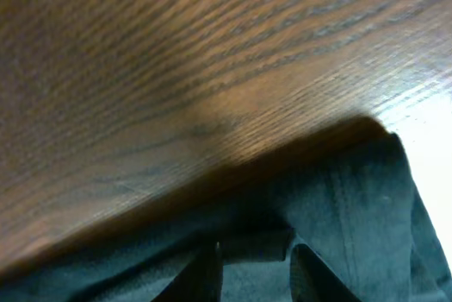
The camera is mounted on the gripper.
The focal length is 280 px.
(1) The cloth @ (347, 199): how far above or below the gripper axis, as the wrist camera sees it, in cm?
Solution: Up 1.5 cm
(2) Left or right: which way must the jaws travel to line up with the cloth?
Solution: Right
(3) From this vantage point, how far off is the cloth, in cm?
Solution: 10.0 cm
